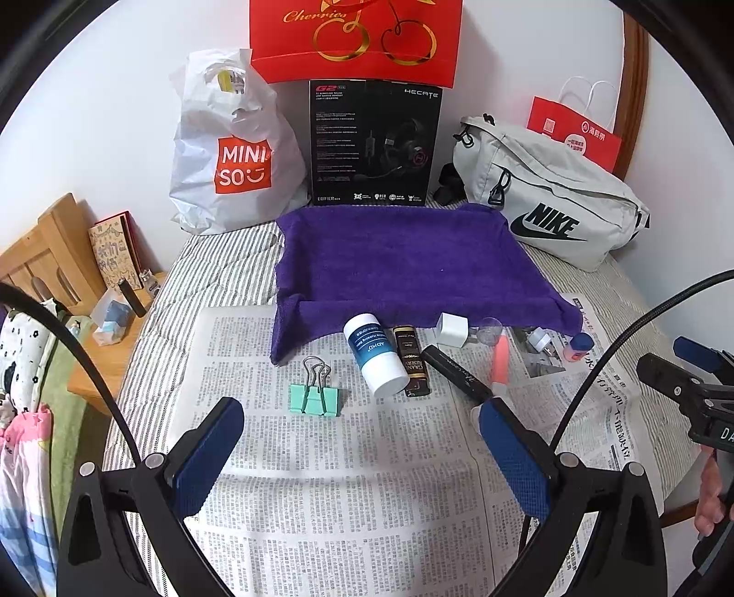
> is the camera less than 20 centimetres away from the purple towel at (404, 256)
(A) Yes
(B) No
B
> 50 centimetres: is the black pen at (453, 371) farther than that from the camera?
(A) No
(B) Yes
A
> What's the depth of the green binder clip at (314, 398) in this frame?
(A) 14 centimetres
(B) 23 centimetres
B
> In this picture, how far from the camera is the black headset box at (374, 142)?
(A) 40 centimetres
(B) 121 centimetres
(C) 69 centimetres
A
